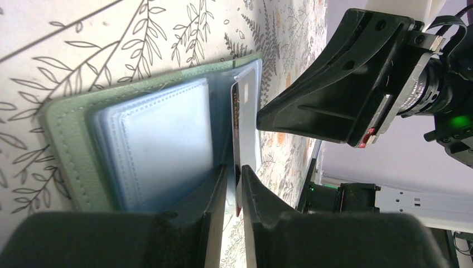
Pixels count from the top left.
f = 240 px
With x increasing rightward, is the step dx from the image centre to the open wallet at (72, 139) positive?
no

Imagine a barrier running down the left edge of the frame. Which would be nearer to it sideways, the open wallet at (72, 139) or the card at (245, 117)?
the open wallet

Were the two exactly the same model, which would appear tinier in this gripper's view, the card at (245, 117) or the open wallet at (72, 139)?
the card

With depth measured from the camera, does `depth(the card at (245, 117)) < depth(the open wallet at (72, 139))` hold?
no

